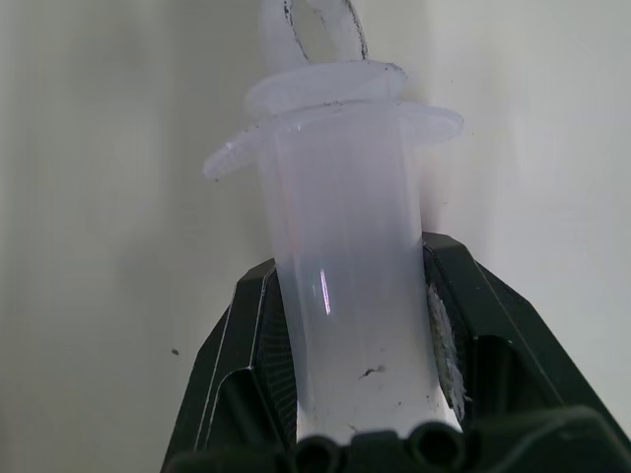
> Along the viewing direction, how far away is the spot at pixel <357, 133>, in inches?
Estimated at 2.9 in.
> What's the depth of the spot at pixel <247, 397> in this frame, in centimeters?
6.3 cm, roughly.
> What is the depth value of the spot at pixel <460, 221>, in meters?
Looks like 0.103 m.
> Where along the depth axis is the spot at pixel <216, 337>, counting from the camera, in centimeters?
Its depth is about 6.8 cm.
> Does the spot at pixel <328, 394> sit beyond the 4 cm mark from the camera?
Yes
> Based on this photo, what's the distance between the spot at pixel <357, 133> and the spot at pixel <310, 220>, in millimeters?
Best guess: 19 mm.
